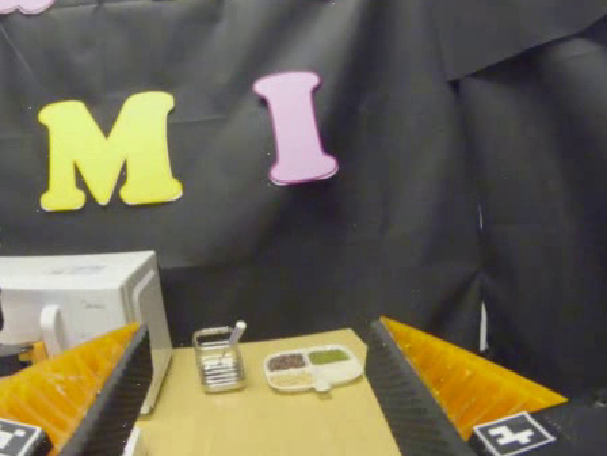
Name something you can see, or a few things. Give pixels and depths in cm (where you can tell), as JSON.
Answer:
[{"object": "clear container", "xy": [220, 358]}, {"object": "microwave", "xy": [75, 292], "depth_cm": 52.1}]

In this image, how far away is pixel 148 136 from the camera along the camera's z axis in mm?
974

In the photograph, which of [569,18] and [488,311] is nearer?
[569,18]

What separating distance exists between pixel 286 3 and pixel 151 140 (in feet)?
1.768

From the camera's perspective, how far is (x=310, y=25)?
3.311 ft

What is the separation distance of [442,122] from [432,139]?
5.6 cm

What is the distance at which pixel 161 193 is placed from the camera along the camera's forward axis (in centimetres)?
98.7

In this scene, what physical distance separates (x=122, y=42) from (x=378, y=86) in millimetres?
680

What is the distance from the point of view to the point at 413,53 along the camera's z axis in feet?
3.384

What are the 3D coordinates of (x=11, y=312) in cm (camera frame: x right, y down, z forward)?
(-41.2, 16.1, 51.8)

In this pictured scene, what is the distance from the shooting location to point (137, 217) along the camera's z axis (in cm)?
97.8

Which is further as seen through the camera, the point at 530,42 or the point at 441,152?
the point at 441,152

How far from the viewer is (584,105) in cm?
65.5

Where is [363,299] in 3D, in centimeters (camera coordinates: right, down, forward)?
(15.2, 20.3, 106.5)

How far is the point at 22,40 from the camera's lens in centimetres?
87.0

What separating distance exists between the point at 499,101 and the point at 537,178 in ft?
0.726

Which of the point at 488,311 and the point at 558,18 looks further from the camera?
the point at 488,311

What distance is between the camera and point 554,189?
0.788 m
